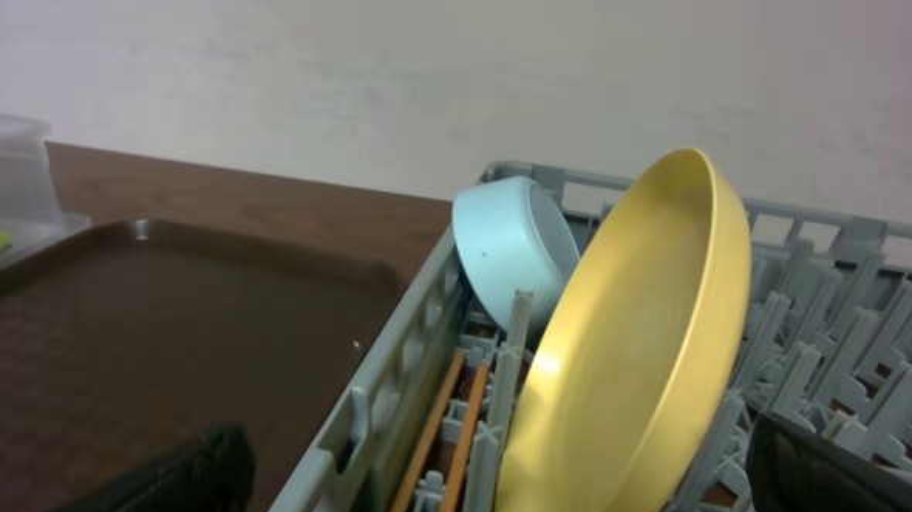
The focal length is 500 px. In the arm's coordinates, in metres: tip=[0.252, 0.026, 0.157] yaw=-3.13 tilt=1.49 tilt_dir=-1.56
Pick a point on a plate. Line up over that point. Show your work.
Plate: pixel (634, 372)
Where the gripper would land: below the image
Error right in the image ≈ 0.073 m
Error up in the image ≈ 0.119 m
Image right, in the arm's axes = (cos(yaw), sin(yaw)) = (cos(-3.13), sin(-3.13)) = (-1.000, -0.012)
Image up, in the arm's axes = (-sin(yaw), cos(yaw)) = (0.012, -1.000)
Move = error right · image right + error up · image up = 0.073 · (-1.000, -0.012) + 0.119 · (0.012, -1.000) = (-0.072, -0.120) m
Goal = tip + move = (0.252, 0.026) + (-0.072, -0.120) = (0.180, -0.094) m
Distance to move = √((-0.072)² + (-0.120)²) = 0.140 m
Lined up already (within 0.02 m)? 0.140 ≥ 0.02, so no
